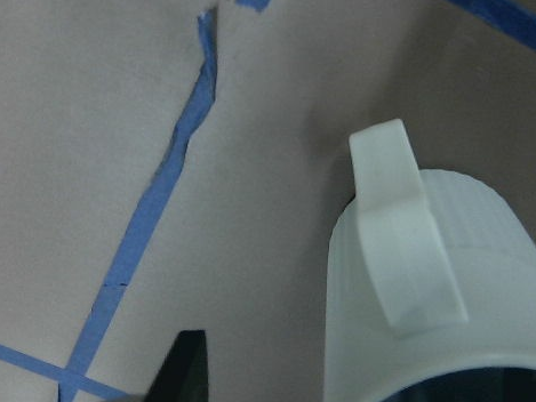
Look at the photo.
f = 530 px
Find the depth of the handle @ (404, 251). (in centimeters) 12.3 cm.
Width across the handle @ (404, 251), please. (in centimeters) 1.8 cm.
